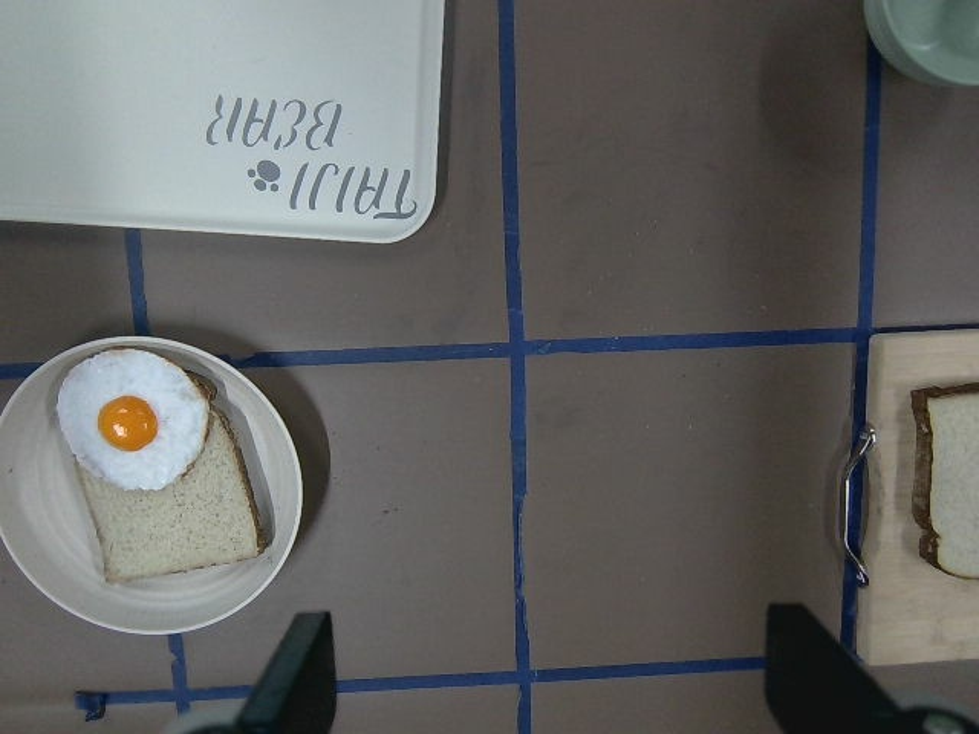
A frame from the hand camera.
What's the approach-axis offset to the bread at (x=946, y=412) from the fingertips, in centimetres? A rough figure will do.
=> 30 centimetres along the approach axis.
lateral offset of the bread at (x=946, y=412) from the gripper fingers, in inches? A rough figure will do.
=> About 11 inches right.
